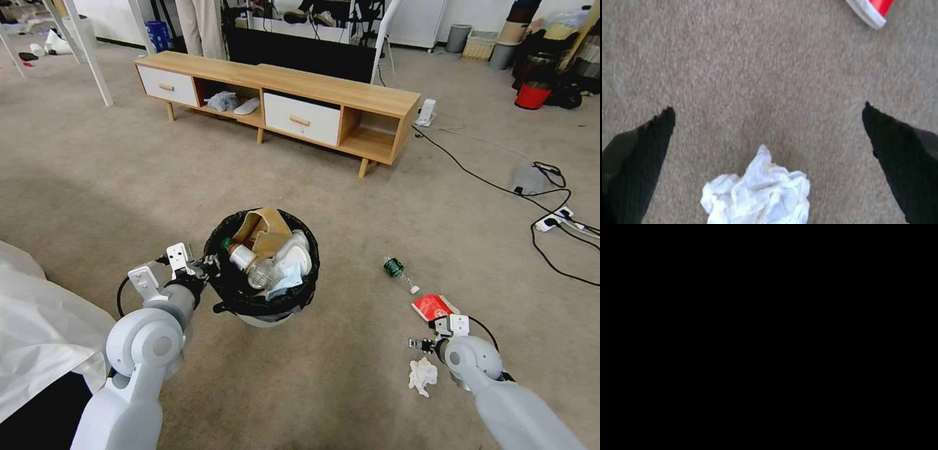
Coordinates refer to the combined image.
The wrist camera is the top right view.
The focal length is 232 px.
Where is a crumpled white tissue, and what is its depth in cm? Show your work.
Location: (756, 211)
Edges: (700, 203), (809, 210)
Size in the image = √((809 − 700)² + (210 − 203)²) = 109 px
Physical size ≈ 8.3 cm
Depth = focal length × physical size / size in the image = 232 × 8.3 / 109 = 17.7 cm
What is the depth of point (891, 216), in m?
0.197
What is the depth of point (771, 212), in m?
0.171
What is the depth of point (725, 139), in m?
0.188
